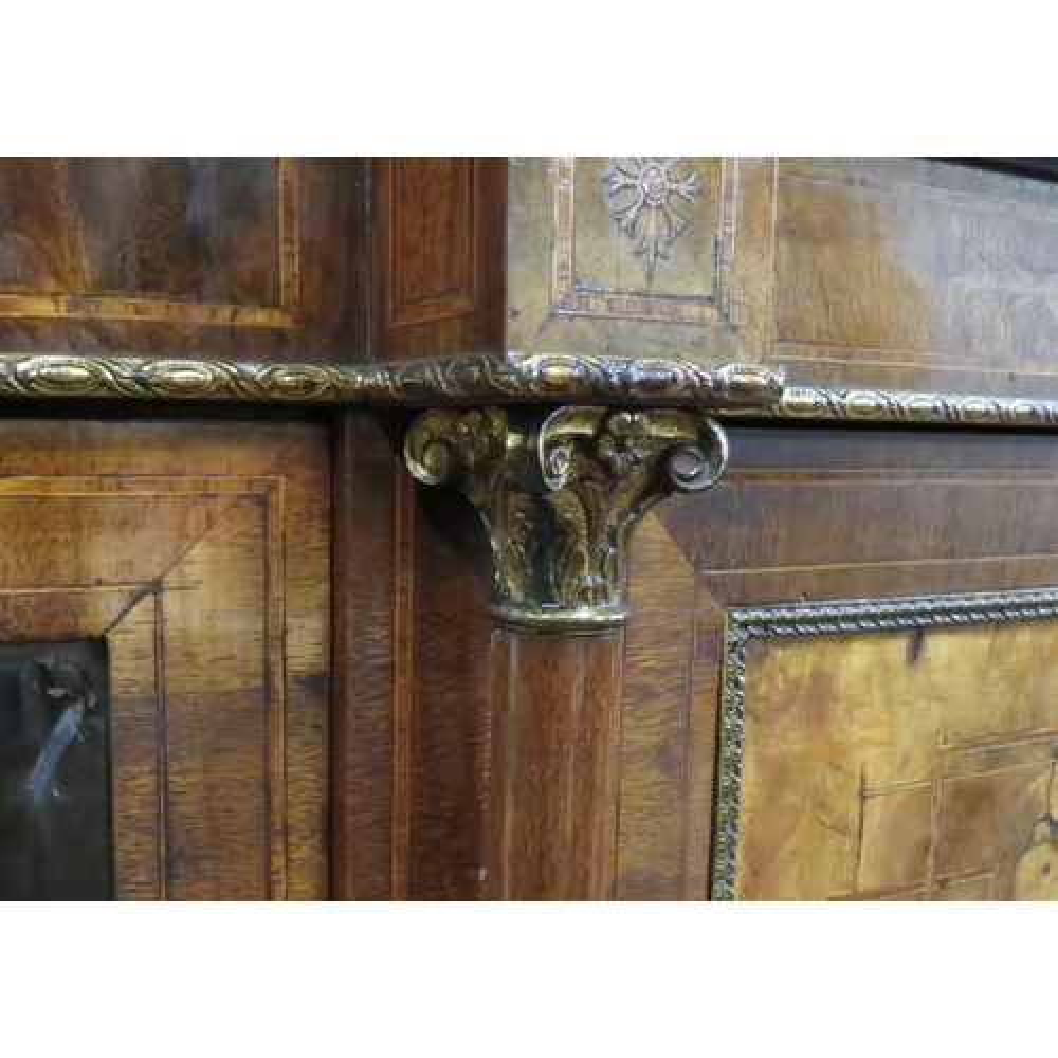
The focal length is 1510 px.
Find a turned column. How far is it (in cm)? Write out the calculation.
Location: (557, 614)
Endpoints: (549, 898), (570, 407)
Span in the image = sqrt((570 - 549)^2 + (898 - 407)^2) = 491 px
Actual span ≈ 13.3 cm
Depth = focal length * actual span / span in the image = 1510 * 13.3 / 491 = 40.9 cm
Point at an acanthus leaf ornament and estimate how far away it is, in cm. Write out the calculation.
Location: (566, 496)
Endpoints: (422, 479), (718, 475)
Span in the image = sqrt((718 - 422)^2 + (479 - 475)^2) = 296 px
Actual span ≈ 7.9 cm
Depth = focal length * actual span / span in the image = 1510 * 7.9 / 296 = 40.3 cm
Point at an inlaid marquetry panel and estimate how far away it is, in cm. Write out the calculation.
Location: (640, 254)
Endpoints: (508, 254), (769, 257)
Span in the image = sqrt((769 - 508)^2 + (257 - 254)^2) = 261 px
Actual span ≈ 6.6 cm
Depth = focal length * actual span / span in the image = 1510 * 6.6 / 261 = 38.2 cm
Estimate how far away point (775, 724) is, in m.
0.499
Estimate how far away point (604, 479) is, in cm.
39.6
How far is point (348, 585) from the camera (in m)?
0.447
